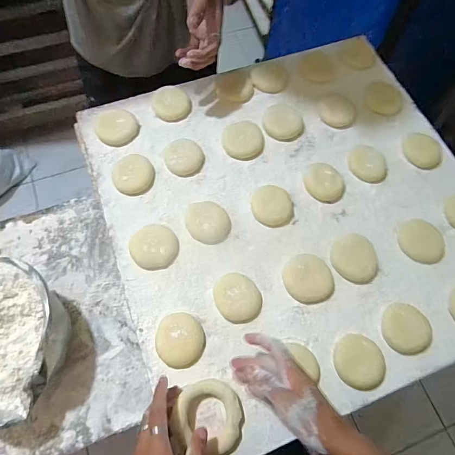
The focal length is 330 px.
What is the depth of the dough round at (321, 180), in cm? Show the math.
Edge pixels: (303, 183), (344, 183)
True span: about 6.4 cm
Apparent span = 344 - 303 = 41 px
Depth = focal length * true span / apparent span = 330 * 6.4 / 41 = 51.5 cm
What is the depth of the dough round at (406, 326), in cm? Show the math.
Edge pixels: (406, 303), (406, 355)
True span: about 6.9 cm
Apparent span = 355 - 303 = 52 px
Depth = focal length * true span / apparent span = 330 * 6.9 / 52 = 43.8 cm
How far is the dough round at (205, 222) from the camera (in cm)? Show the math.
Edge pixels: (184, 223), (231, 223)
True span: about 6.9 cm
Apparent span = 231 - 184 = 47 px
Depth = focal length * true span / apparent span = 330 * 6.9 / 47 = 48.4 cm
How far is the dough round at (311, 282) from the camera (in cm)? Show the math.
Edge pixels: (282, 279), (333, 279)
True span: about 7.1 cm
Apparent span = 333 - 282 = 51 px
Depth = focal length * true span / apparent span = 330 * 7.1 / 51 = 45.9 cm
